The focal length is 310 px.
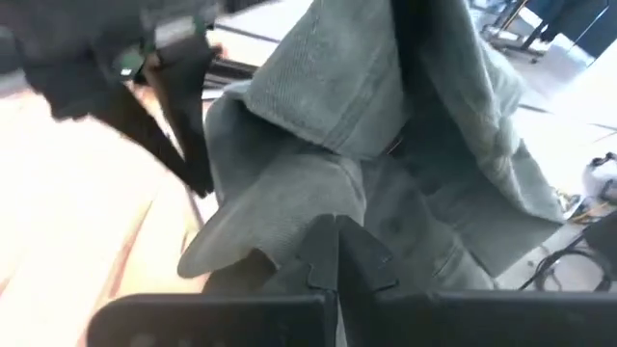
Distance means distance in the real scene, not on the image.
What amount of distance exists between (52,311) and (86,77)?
17.9 centimetres

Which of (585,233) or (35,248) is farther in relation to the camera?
(585,233)

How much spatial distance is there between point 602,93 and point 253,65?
473.9cm

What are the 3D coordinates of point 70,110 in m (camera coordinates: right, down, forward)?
(-0.088, -0.024, 0.116)

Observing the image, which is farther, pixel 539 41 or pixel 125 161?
pixel 539 41

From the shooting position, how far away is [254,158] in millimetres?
141

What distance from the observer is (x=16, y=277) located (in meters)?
0.21

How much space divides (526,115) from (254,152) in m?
3.31

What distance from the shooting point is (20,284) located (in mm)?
211

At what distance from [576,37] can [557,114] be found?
1551 mm

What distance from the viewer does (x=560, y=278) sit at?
143.2cm

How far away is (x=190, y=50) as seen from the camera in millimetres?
131

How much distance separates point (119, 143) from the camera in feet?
1.02

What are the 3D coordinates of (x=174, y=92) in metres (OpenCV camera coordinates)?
(-0.058, -0.037, 0.137)

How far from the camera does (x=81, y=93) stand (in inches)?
4.53

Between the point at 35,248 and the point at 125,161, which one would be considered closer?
the point at 35,248

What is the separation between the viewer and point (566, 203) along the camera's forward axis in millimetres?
1973
